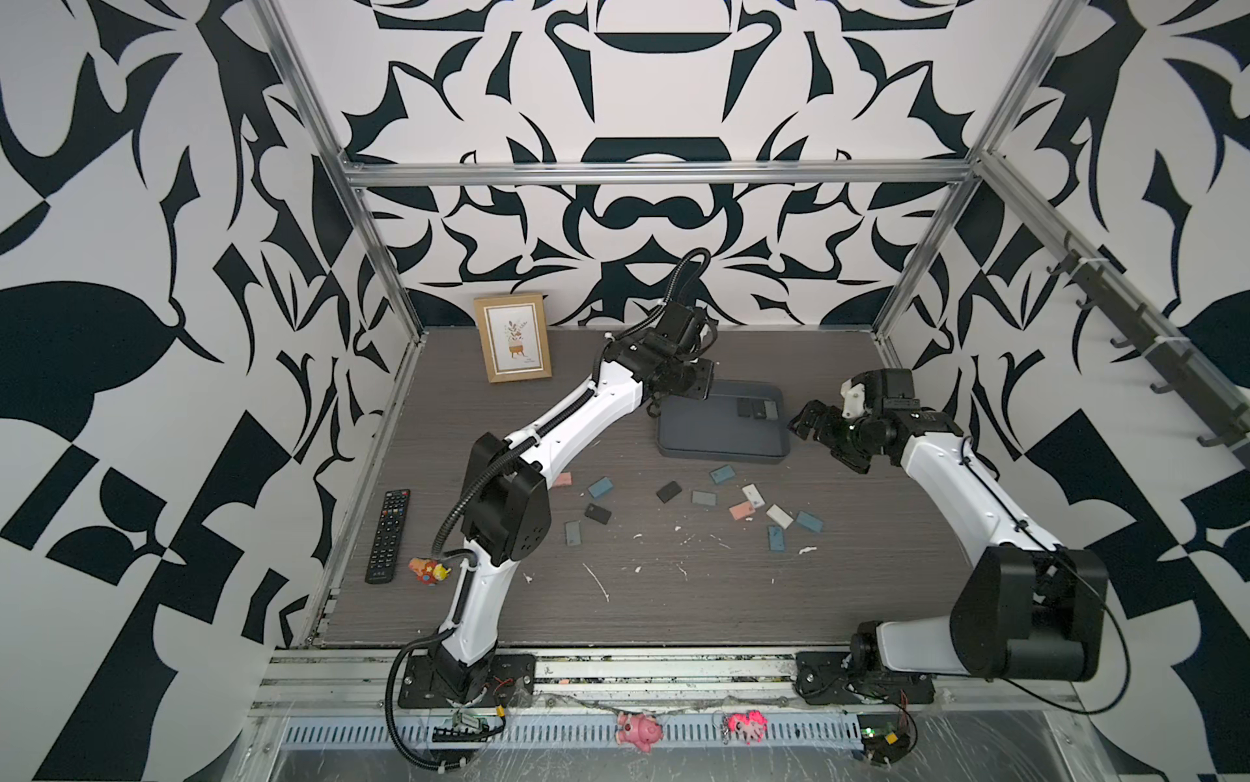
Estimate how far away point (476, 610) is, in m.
0.59
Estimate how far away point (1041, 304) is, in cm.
79.8
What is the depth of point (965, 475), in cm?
52.9
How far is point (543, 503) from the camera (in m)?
0.52
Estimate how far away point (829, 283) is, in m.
1.17
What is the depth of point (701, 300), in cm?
121.8
